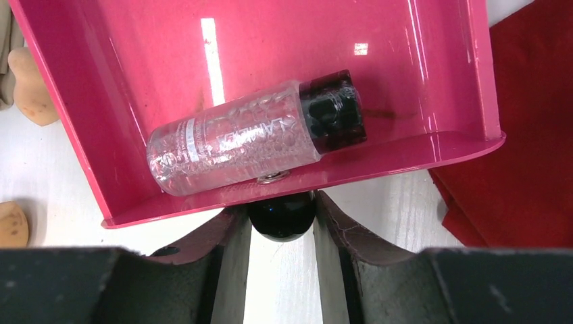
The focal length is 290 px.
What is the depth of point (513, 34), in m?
0.142
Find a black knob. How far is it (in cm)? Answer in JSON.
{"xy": [280, 216], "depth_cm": 12.3}
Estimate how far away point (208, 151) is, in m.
0.114
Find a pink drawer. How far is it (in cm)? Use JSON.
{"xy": [405, 158], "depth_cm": 10.3}
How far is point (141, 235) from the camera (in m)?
0.214
